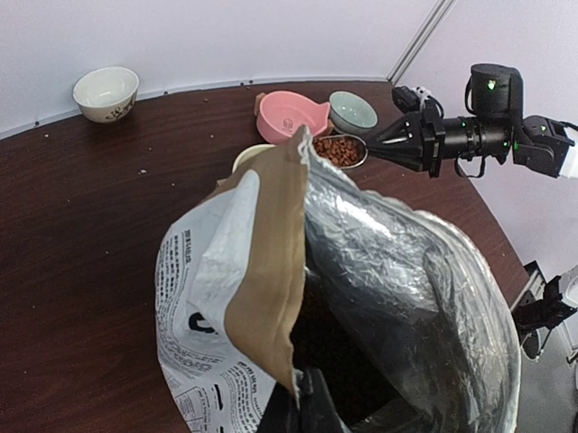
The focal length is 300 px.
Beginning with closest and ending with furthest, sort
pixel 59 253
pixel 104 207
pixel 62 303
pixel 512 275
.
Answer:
pixel 62 303
pixel 59 253
pixel 104 207
pixel 512 275

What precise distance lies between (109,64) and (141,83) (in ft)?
0.265

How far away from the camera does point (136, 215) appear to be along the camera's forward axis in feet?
1.288

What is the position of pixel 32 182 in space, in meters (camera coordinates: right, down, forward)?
(-0.416, -0.067, 0.351)

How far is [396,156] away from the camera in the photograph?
384 mm

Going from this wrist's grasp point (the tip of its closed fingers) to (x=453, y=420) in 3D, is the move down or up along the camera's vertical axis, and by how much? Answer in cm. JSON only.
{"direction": "down", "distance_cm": 4.8}

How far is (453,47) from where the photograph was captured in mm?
679

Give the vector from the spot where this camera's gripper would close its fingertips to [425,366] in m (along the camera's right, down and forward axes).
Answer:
(0.071, 0.026, 0.055)

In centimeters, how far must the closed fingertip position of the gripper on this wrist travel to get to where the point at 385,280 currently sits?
7.7

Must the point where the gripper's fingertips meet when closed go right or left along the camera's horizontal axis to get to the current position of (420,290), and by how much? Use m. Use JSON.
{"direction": "right", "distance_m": 0.061}

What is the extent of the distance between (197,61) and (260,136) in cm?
21.0

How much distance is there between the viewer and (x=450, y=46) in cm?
68.7

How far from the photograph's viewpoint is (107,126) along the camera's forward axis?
44.4 cm

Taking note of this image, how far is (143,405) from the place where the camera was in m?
0.282

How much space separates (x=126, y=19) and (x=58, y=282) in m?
0.423

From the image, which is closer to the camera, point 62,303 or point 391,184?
point 62,303

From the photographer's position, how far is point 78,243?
34.3cm

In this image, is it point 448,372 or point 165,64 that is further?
point 165,64

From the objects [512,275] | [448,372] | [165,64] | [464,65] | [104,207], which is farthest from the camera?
[464,65]

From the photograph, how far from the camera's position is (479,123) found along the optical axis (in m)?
0.335

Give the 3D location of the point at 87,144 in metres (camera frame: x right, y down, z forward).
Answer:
(-0.352, -0.135, 0.414)

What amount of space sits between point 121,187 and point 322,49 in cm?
55.2

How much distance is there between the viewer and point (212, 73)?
568 mm

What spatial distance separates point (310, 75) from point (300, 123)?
24.9cm

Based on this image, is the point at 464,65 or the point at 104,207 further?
the point at 464,65

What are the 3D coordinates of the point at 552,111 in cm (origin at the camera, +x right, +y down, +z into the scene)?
(62.1, -27.8, 52.2)

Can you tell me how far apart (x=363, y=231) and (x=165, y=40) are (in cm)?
52.7
